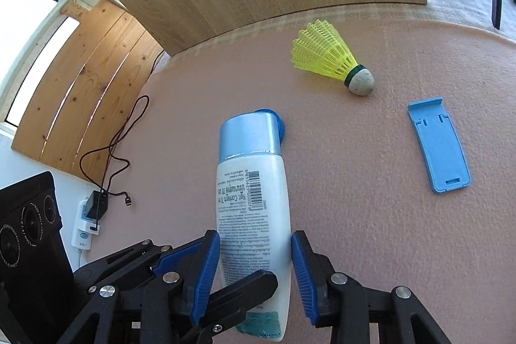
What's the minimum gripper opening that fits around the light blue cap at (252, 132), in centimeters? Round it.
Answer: Something like 4 centimeters.
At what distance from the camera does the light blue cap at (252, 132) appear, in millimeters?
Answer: Maybe 127 millimeters.
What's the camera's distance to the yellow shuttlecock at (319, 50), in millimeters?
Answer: About 165 millimeters from the camera.
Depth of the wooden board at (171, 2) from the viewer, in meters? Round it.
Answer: 0.30 meters from the camera.
